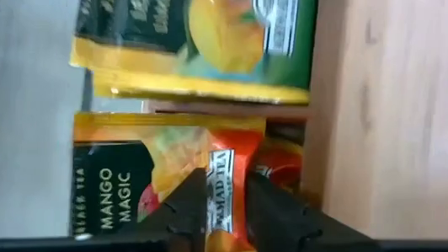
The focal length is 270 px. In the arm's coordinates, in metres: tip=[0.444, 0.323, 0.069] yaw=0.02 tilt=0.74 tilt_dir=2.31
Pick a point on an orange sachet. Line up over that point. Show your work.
Orange sachet: at (222, 194)
Where the gripper would land: (229, 181)
Offset right in the image: about 0.001 m
Offset up in the image: about -0.004 m
Image right, in the arm's axes = (cos(yaw), sin(yaw)) = (cos(0.02), sin(0.02)) = (1.000, 0.020)
Image up, in the arm's axes = (-sin(yaw), cos(yaw)) = (-0.020, 1.000)
Move = offset right * image right + offset up * image up = 0.001 * (1.000, 0.020) + (-0.004) * (-0.020, 1.000) = (0.001, -0.004) m
Goal = tip + move = (0.444, 0.323) + (0.001, -0.004) = (0.445, 0.319) m
Distance to move = sqrt(0.001^2 + (-0.004)^2) = 0.004 m
Already lined up (within 0.02 m)? 0.004 < 0.02, so yes
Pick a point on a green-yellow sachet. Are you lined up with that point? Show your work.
Green-yellow sachet: at (194, 30)
Where the gripper would land: (229, 181)
Offset right in the image: about -0.008 m
Offset up in the image: about 0.062 m
Image right, in the arm's axes = (cos(yaw), sin(yaw)) = (cos(0.02), sin(0.02)) = (1.000, 0.020)
Image up, in the arm's axes = (-sin(yaw), cos(yaw)) = (-0.020, 1.000)
Move = offset right * image right + offset up * image up = -0.008 * (1.000, 0.020) + 0.062 * (-0.020, 1.000) = (-0.009, 0.062) m
Goal = tip + move = (0.444, 0.323) + (-0.009, 0.062) = (0.435, 0.385) m
Distance to move = sqrt((-0.009)^2 + 0.062^2) = 0.063 m
Lined up (within 0.02 m)? 0.063 >= 0.02, so no
